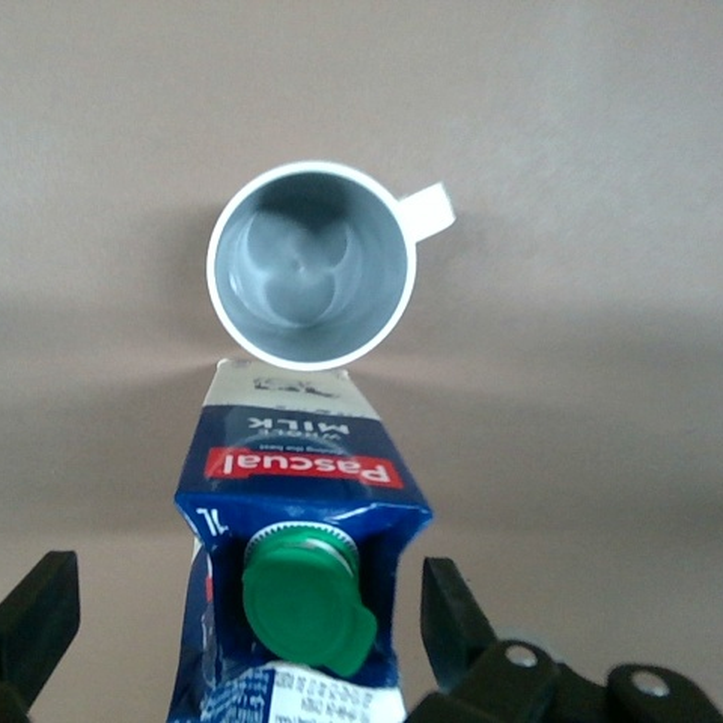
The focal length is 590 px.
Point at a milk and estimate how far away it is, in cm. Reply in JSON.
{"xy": [298, 565], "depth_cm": 14.3}
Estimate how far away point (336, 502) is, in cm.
15.2
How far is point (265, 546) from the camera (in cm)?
14.6
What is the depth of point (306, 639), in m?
0.144
